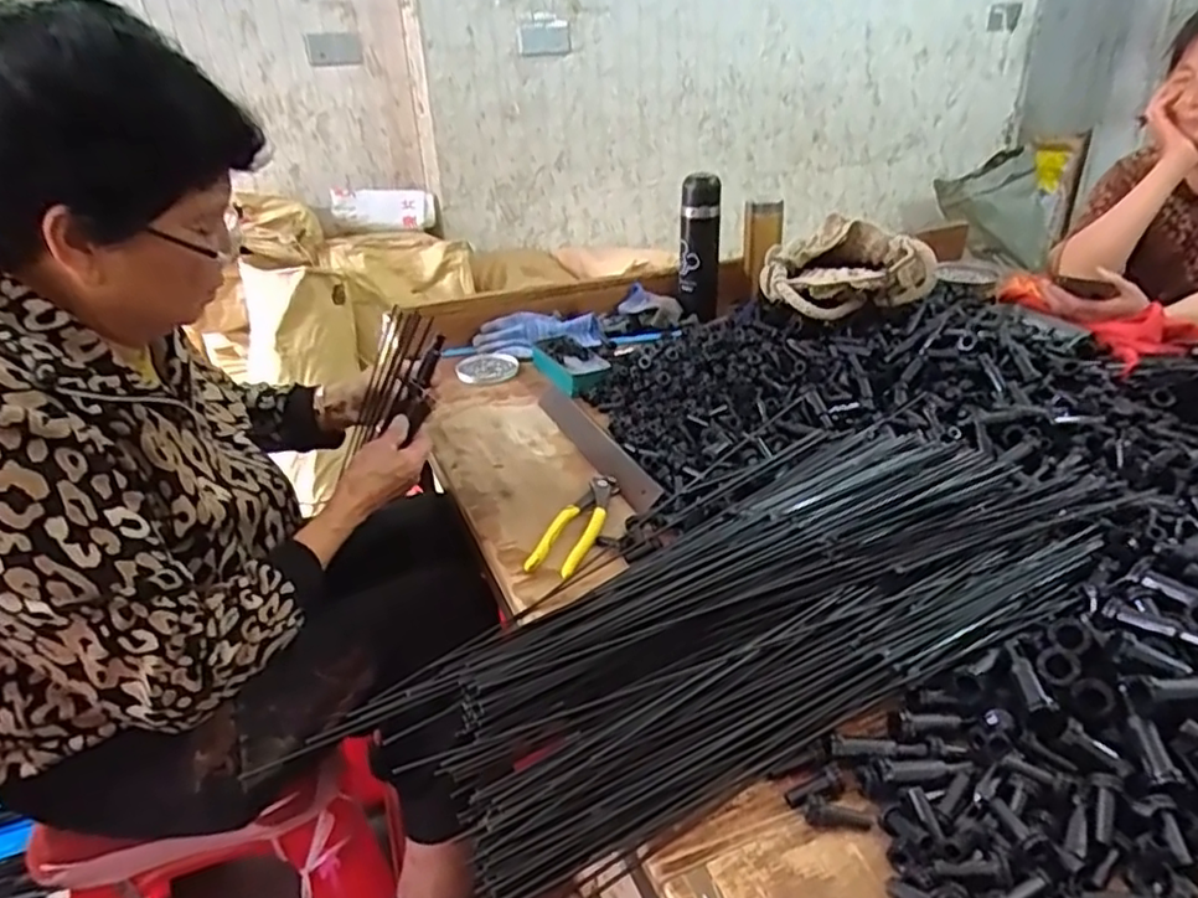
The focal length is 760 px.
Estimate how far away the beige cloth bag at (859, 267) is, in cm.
113.8
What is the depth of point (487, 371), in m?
1.15
